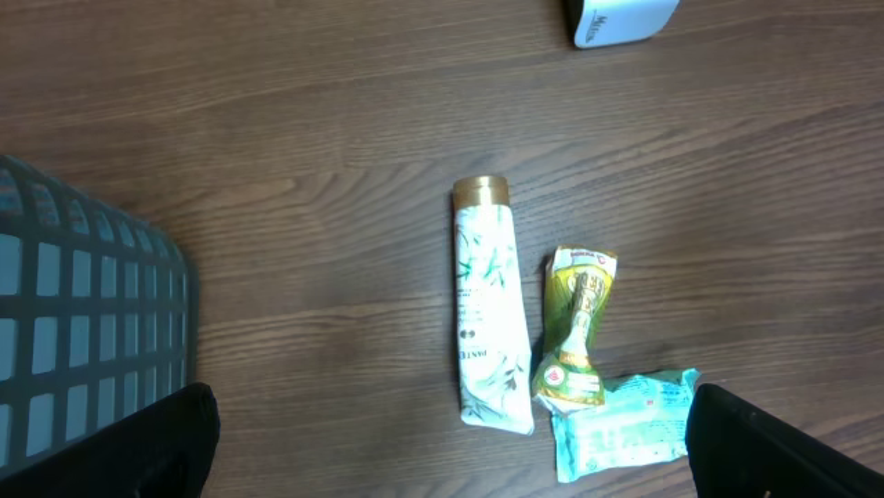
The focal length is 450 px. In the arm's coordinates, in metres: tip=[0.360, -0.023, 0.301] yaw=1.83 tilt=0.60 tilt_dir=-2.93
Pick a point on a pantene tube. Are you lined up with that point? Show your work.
Pantene tube: at (492, 331)
Spot straight below the gripper: (431, 337)
Gap right in the image ≈ 0.049 m
Gap up in the image ≈ 0.008 m
Image right, in the arm's axes = (cos(yaw), sin(yaw)) = (cos(1.83), sin(1.83)) = (-0.256, 0.967)
Image up, in the arm's axes = (-sin(yaw), cos(yaw)) = (-0.967, -0.256)
Move = gap right × image right + gap up × image up = 0.049 × (-0.256, 0.967) + 0.008 × (-0.967, -0.256) = (-0.020, 0.045) m
Target = tip + move = (0.360, -0.023) + (-0.020, 0.045) = (0.340, 0.022) m
Length of the move = √((-0.020)² + 0.045²) = 0.049 m
Lined up (within 0.02 m)? 0.049 ≥ 0.02, so no
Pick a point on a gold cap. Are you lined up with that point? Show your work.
Gold cap: at (479, 191)
Spot straight below the gripper: (431, 337)
Gap right in the image ≈ 0.039 m
Gap up in the image ≈ 0.122 m
Image right, in the arm's axes = (cos(yaw), sin(yaw)) = (cos(1.83), sin(1.83)) = (-0.256, 0.967)
Image up, in the arm's axes = (-sin(yaw), cos(yaw)) = (-0.967, -0.256)
Move = gap right × image right + gap up × image up = 0.039 × (-0.256, 0.967) + 0.122 × (-0.967, -0.256) = (-0.128, 0.006) m
Target = tip + move = (0.360, -0.023) + (-0.128, 0.006) = (0.232, -0.017) m
Length of the move = √((-0.128)² + 0.006²) = 0.128 m
Lined up (within 0.02 m)? 0.128 ≥ 0.02, so no
